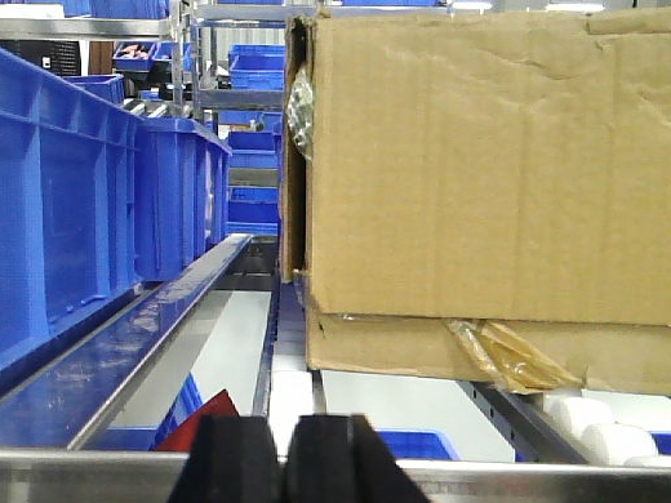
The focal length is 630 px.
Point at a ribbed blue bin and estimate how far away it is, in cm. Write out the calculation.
Location: (182, 161)
Endpoints: (181, 270), (183, 119)
Size in the image = sqrt((183 - 181)^2 + (270 - 119)^2) = 151 px
Actual size: about 16.0 cm
Distance = focal length * actual size / size in the image = 630 * 16.0 / 151 = 66.8 cm
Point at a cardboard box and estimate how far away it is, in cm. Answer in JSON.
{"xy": [509, 186], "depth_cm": 33.2}
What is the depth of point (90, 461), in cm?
19.4
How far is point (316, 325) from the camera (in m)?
0.367
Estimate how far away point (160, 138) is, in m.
0.650
